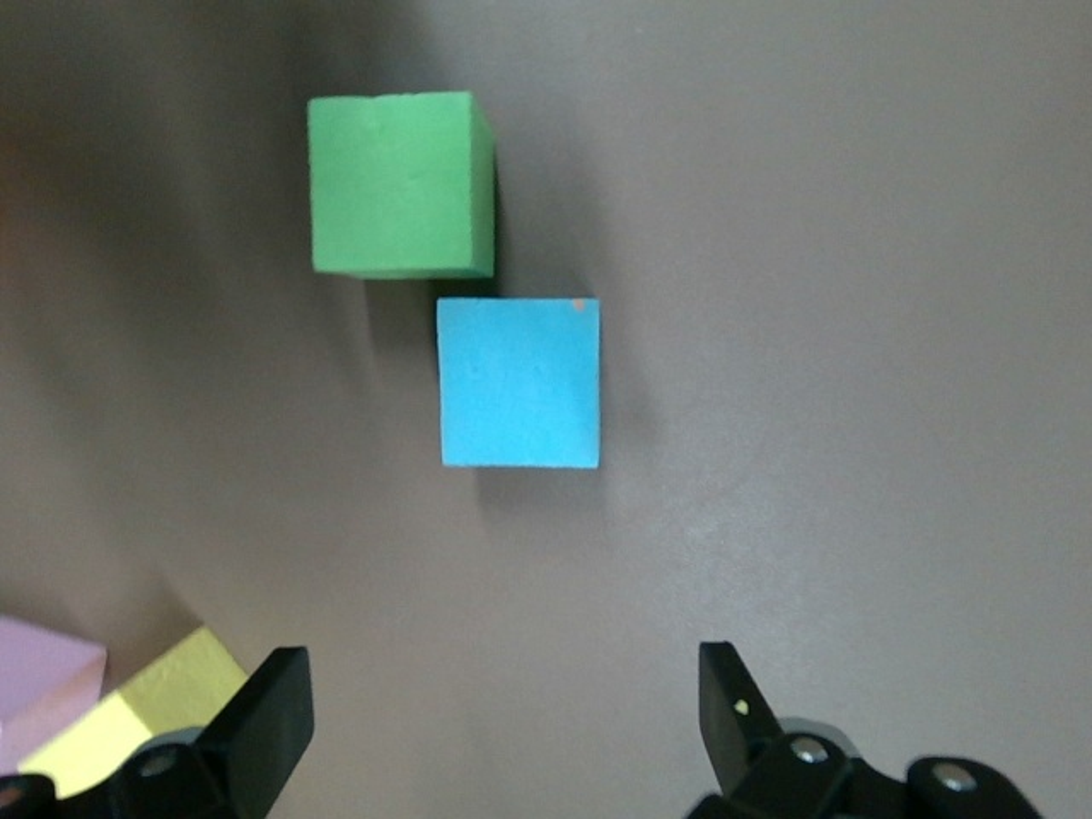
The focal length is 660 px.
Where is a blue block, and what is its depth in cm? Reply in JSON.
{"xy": [521, 381], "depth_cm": 24.0}
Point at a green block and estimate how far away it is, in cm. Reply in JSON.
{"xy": [401, 181], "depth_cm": 23.5}
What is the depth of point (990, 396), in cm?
28.3
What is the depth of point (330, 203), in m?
0.238
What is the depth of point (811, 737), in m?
0.106
